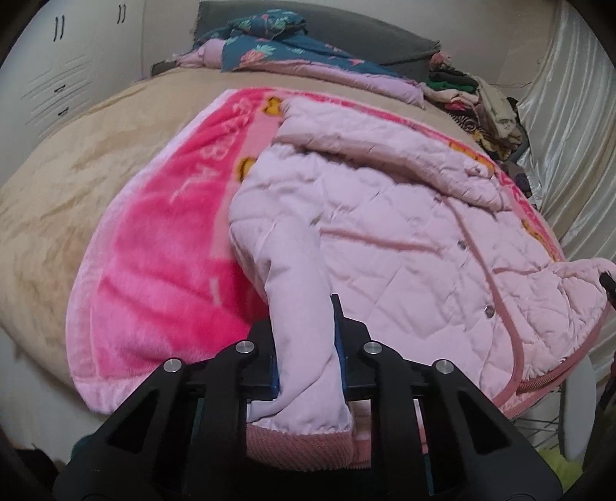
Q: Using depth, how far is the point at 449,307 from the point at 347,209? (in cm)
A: 15 centimeters
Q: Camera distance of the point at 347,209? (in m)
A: 0.25 meters
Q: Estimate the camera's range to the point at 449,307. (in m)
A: 0.19 meters
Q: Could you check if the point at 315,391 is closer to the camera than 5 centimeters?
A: no
